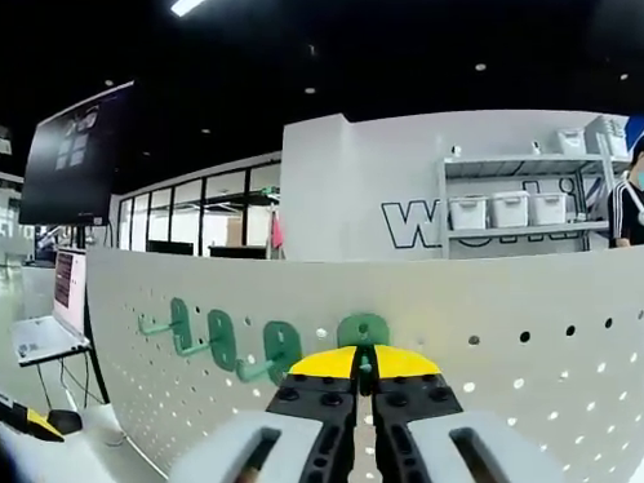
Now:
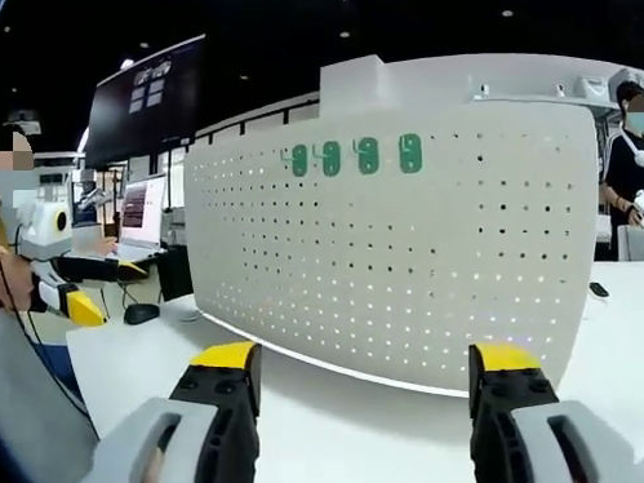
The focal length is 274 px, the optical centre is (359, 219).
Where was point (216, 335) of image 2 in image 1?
[139, 470]
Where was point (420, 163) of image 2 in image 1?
hidden
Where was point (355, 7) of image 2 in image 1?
[323, 60]
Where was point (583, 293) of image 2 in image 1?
out of view
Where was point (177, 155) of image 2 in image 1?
[139, 205]
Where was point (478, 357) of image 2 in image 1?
on the gripper
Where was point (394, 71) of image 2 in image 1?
[360, 132]
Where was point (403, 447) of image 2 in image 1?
out of view
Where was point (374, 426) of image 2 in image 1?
out of view
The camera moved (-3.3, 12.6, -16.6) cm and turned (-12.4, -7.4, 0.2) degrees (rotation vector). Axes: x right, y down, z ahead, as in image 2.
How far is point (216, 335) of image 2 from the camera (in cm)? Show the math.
In image 1: (139, 470)
Lens distortion: too large to triangulate
Estimated depth ~ 45.9 cm
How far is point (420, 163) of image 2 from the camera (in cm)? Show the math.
In image 1: hidden, so can't triangulate
Estimated depth ~ 29.8 cm
